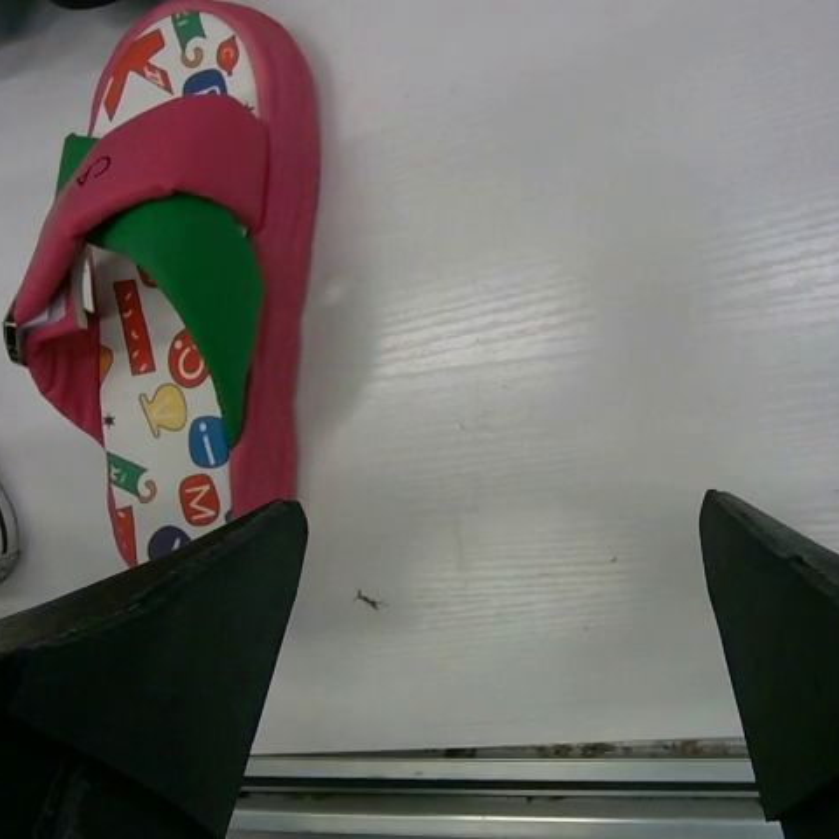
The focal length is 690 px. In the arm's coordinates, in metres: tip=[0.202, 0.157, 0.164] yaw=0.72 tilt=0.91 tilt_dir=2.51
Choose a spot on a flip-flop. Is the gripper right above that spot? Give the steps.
Flip-flop: at (165, 287)
Where the gripper would land: (605, 471)
Error right in the picture ≈ -0.138 m
Error up in the picture ≈ 0.068 m
Picture right, in the arm's axes = (cos(yaw), sin(yaw)) = (cos(0.72), sin(0.72)) = (0.752, 0.659)
Picture up, in the arm's axes = (-sin(yaw), cos(yaw)) = (-0.659, 0.752)
Move = error right × picture right + error up × picture up = -0.138 × (0.752, 0.659) + 0.068 × (-0.659, 0.752) = (-0.149, -0.040) m
Target = tip + move = (0.202, 0.157) + (-0.149, -0.040) = (0.053, 0.117) m
Distance to move = √((-0.149)² + (-0.040)²) = 0.154 m
Lined up (within 0.02 m)? 0.154 ≥ 0.02, so no
